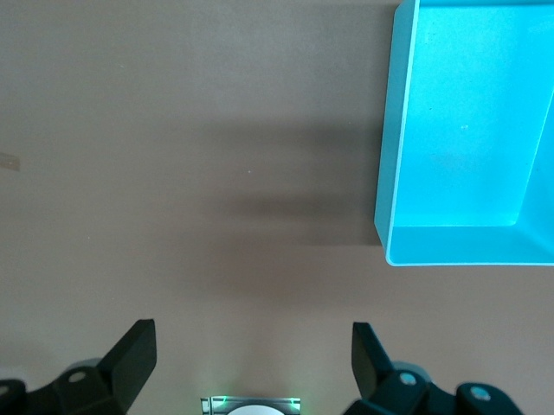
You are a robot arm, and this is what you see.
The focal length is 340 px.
* **the spot at <220, 107> depth from viewpoint:** 45.9 centimetres
* **shallower of the spot at <312, 284> and the spot at <383, 112>:** The spot at <383, 112>
* **the spot at <475, 255> rearward offset from the spot at <400, 102>:** 6.1 centimetres
